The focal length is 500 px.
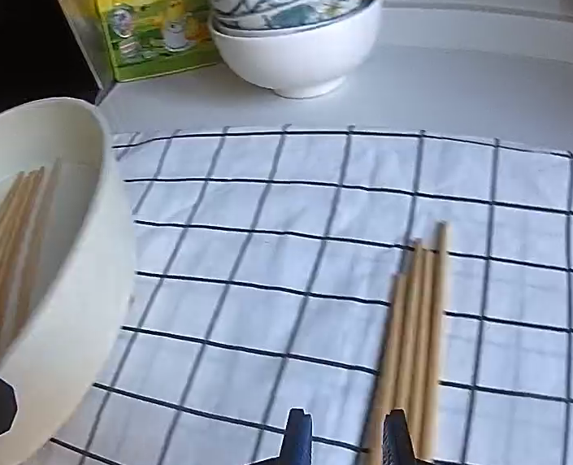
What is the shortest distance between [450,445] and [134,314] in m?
0.194

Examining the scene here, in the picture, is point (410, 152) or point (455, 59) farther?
point (455, 59)

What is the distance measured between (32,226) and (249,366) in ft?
0.662

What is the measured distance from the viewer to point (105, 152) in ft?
0.866

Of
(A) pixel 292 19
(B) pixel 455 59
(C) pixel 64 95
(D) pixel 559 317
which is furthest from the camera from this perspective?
(C) pixel 64 95

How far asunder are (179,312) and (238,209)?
80 mm

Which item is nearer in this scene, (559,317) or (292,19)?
(559,317)

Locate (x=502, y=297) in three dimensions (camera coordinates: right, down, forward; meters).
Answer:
(0.113, 0.032, 0.243)

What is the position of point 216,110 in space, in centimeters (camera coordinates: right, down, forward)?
(-6.2, -10.7, 42.4)

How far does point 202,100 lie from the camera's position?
17.43 inches

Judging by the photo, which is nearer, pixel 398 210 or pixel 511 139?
pixel 398 210

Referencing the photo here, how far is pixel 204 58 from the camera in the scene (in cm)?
48.0

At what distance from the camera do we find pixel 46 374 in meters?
0.211

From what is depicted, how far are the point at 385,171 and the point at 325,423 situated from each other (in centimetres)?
16.1

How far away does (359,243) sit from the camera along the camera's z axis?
287mm

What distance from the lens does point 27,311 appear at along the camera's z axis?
0.279m

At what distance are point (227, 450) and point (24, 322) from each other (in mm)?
152

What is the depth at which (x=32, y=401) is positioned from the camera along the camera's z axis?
208mm

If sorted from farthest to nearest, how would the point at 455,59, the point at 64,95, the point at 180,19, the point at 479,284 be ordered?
the point at 64,95 → the point at 180,19 → the point at 455,59 → the point at 479,284

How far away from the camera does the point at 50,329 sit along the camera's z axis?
0.206 m

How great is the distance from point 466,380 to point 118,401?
7.23 inches

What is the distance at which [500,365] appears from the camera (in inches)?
8.60

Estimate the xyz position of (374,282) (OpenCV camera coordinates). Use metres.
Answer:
(0.047, 0.027, 0.266)
